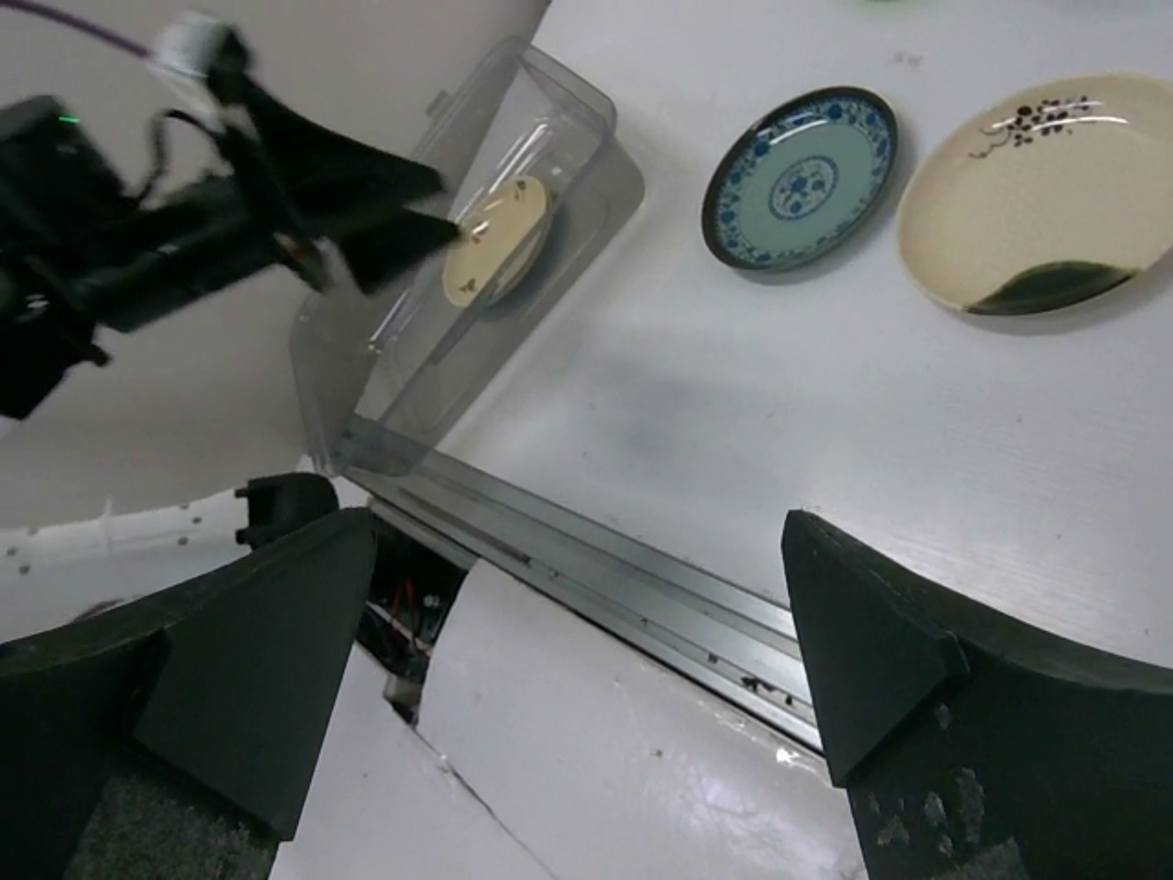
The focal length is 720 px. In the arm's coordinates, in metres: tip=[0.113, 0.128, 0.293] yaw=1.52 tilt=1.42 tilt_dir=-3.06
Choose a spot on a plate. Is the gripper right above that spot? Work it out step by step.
Plate: at (1040, 206)
Going straight down, the gripper lands at: (983, 694)
Gap right in the picture ≈ 0.089 m
Gap up in the picture ≈ 0.252 m
Picture right, in the arm's axes = (cos(yaw), sin(yaw)) = (cos(1.52), sin(1.52)) = (0.051, 0.999)
Picture up, in the arm's axes = (-sin(yaw), cos(yaw)) = (-0.999, 0.051)
Move = gap right × picture right + gap up × picture up = 0.089 × (0.051, 0.999) + 0.252 × (-0.999, 0.051) = (-0.247, 0.102) m
Target = tip + move = (0.113, 0.128) + (-0.247, 0.102) = (-0.134, 0.230) m
Distance to move = √((-0.247)² + 0.102²) = 0.267 m
Lined up (within 0.02 m)? 0.267 ≥ 0.02, so no
